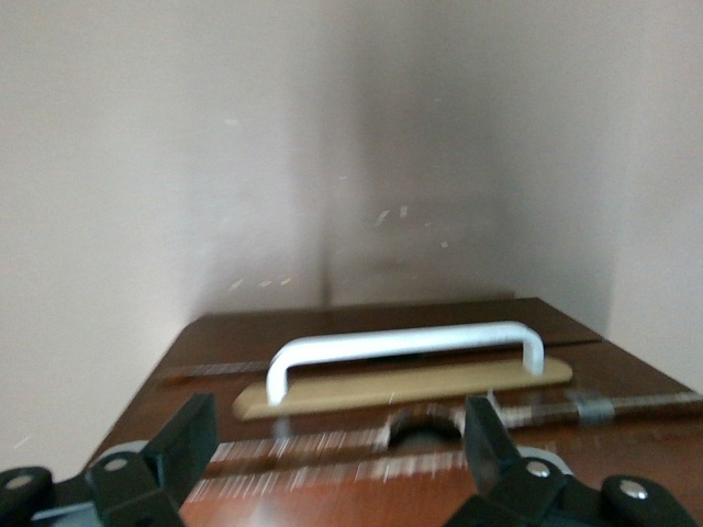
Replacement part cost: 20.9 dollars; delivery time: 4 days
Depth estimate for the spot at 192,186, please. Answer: Approximately 35.8 cm
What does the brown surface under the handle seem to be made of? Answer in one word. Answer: Wood
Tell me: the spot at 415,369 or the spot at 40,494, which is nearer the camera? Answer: The spot at 40,494
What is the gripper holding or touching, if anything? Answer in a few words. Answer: It isn't holding anything
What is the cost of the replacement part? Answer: The replacement part costs 20.9 dollars.
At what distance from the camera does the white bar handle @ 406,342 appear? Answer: Approximately 23.8 cm
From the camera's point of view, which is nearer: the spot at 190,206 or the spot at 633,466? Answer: The spot at 633,466
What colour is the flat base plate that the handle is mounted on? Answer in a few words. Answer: Tan or yellowish beige
